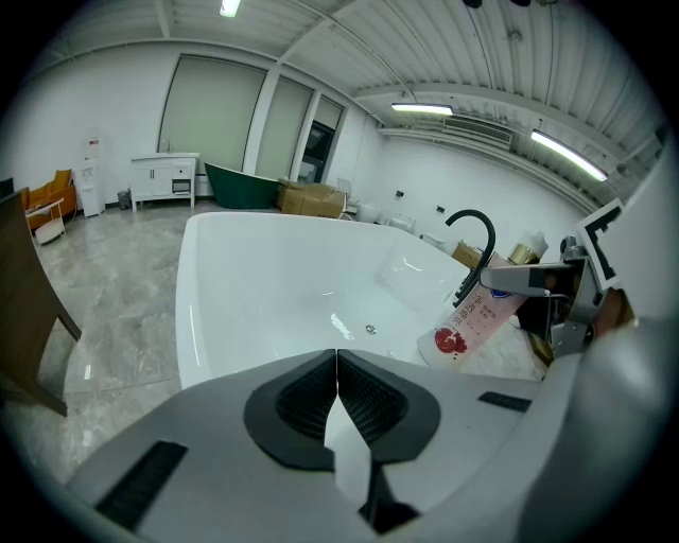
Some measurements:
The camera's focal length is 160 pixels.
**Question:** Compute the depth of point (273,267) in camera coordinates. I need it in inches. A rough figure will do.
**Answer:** 27 inches.

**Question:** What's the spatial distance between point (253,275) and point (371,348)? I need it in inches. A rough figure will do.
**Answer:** 26 inches.

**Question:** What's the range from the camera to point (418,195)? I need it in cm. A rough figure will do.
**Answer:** 326 centimeters.

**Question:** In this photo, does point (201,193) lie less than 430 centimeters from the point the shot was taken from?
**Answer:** Yes.

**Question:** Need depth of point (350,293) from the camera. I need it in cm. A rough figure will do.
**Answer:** 112 centimeters.

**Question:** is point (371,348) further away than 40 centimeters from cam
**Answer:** Yes.

